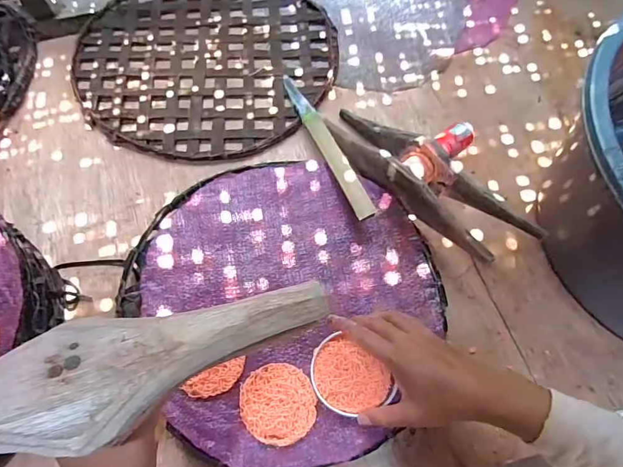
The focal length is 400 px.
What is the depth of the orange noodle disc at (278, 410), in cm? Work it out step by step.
Endpoints: (278, 363), (278, 447)
Real size ≈ 8.6 cm
Size in the image = 447 - 363 = 84 px
Depth = focal length · real size / size in the image = 400 · 8.6 / 84 = 41.0 cm
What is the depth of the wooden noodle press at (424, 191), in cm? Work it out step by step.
Endpoints: (325, 120), (544, 235)
Real size ≈ 30.1 cm
Size in the image = √((544 - 325)² + (235 - 120)²) = 247 px
Depth = focal length · real size / size in the image = 400 · 30.1 / 247 = 48.7 cm
